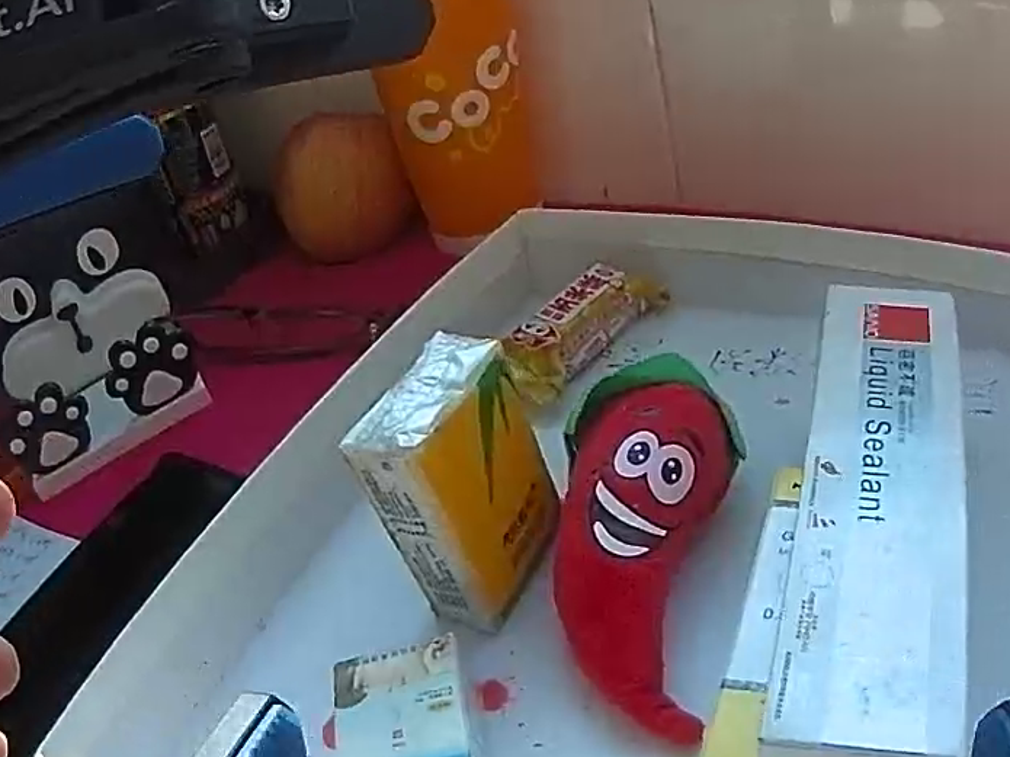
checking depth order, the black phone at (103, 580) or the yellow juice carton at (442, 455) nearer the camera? The yellow juice carton is the nearer one.
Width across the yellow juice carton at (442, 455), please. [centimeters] That'd be about 5.1 cm.
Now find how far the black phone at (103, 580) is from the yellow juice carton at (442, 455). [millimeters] Estimated: 177 mm.
